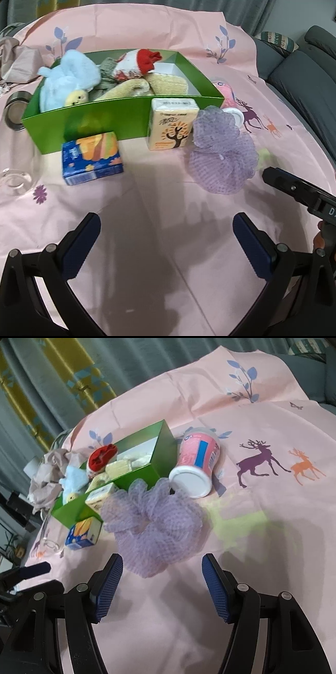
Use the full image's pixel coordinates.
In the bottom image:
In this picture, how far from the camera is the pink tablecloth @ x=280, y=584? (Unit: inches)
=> 3.9in
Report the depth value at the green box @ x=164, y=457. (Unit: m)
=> 0.245m
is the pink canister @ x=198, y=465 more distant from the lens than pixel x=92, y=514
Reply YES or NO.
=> NO
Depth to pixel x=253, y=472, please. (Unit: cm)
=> 20.0cm
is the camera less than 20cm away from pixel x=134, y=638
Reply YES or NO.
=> YES
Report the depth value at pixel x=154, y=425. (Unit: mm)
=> 334mm
